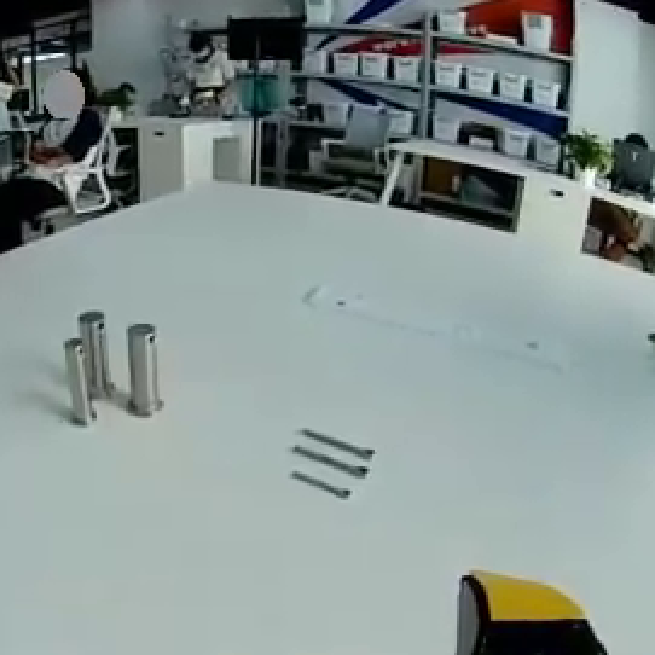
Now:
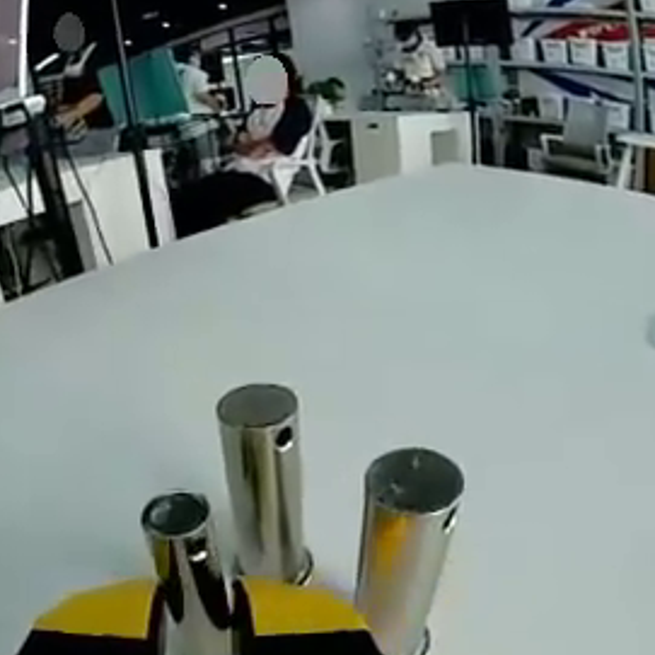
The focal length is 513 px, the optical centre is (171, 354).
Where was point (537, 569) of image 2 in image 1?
[209, 386]
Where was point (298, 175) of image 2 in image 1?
[86, 181]
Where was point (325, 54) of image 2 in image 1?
[121, 58]
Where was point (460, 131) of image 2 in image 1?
[242, 138]
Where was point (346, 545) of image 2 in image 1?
[127, 383]
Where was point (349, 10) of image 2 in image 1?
[150, 18]
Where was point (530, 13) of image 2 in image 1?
[327, 28]
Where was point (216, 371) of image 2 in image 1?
[55, 326]
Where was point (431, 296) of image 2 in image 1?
[172, 284]
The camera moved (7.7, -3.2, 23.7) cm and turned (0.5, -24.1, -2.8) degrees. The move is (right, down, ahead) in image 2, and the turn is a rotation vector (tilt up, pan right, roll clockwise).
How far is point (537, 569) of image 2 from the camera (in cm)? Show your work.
Same point in image 1: (209, 386)
Lens distortion: too large to triangulate
Estimated depth ≈ 11.8 cm
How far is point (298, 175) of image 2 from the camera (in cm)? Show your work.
Same point in image 1: (86, 181)
Lens distortion: too large to triangulate
Estimated depth ≈ 232.6 cm
